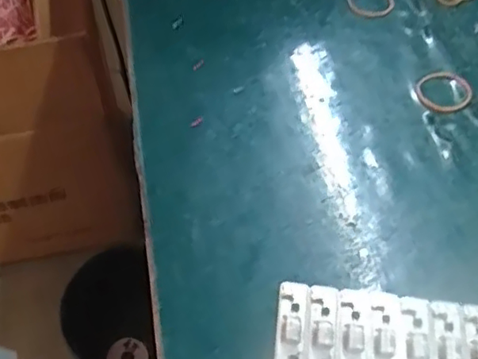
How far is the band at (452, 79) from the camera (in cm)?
36.4
